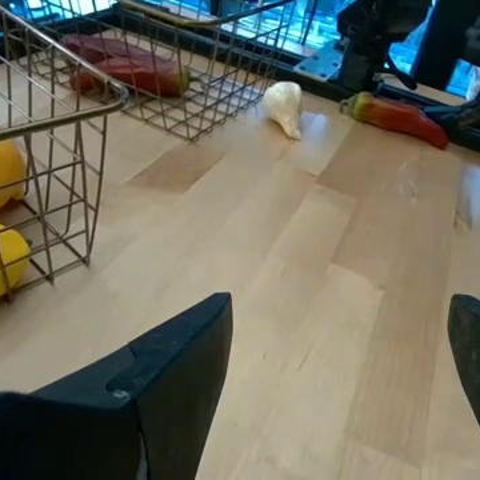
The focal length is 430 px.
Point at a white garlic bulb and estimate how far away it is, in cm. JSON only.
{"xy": [283, 95], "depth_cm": 49.0}
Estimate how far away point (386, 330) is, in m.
0.315
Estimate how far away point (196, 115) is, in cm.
49.2
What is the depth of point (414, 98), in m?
0.599
